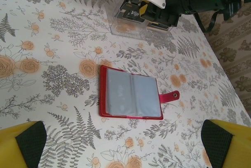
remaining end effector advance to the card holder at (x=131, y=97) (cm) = 20.8
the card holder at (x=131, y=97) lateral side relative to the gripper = right
